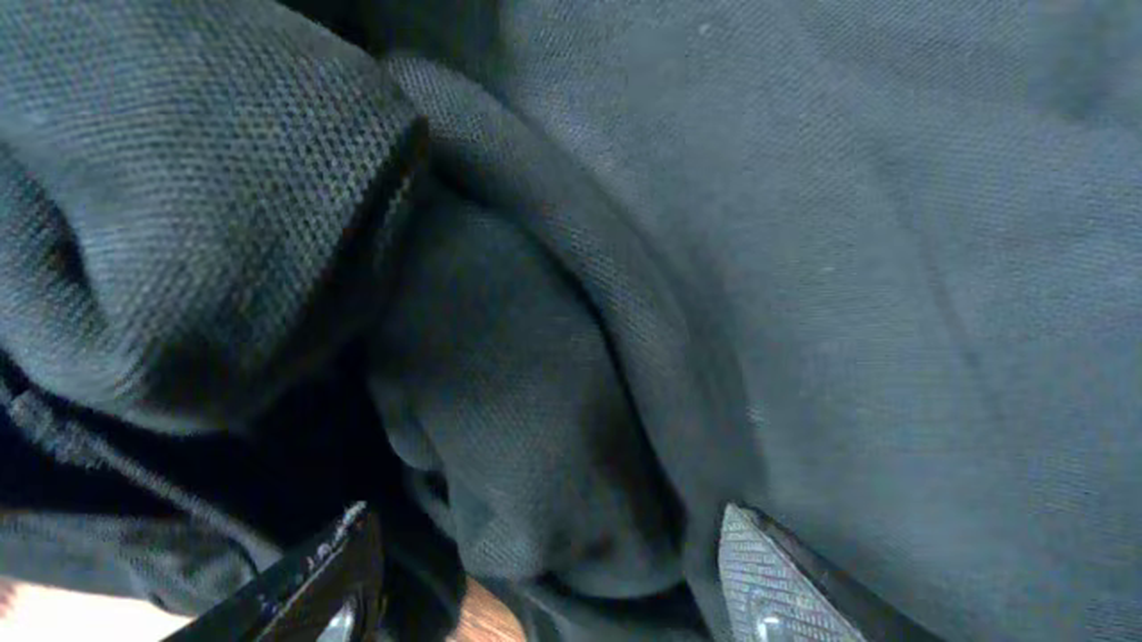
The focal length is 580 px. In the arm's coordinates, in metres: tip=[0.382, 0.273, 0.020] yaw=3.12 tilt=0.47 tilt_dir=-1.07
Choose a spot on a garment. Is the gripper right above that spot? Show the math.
Garment: pixel (687, 252)
Spot straight below the gripper: (570, 522)
Offset right in the picture ≈ 0.018 m
Offset up in the picture ≈ 0.047 m
Picture right, in the arm's axes = (cos(yaw), sin(yaw)) = (cos(3.12), sin(3.12)) = (-1.000, 0.022)
Picture up, in the arm's axes = (-sin(yaw), cos(yaw)) = (-0.022, -1.000)
Move = offset right × picture right + offset up × picture up = 0.018 × (-1.000, 0.022) + 0.047 × (-0.022, -1.000) = (-0.019, -0.047) m
Target = tip + move = (0.382, 0.273) + (-0.019, -0.047) = (0.363, 0.226) m
Distance to move = √((-0.019)² + (-0.047)²) = 0.051 m
Lined up (within 0.02 m)? 0.051 ≥ 0.02, so no
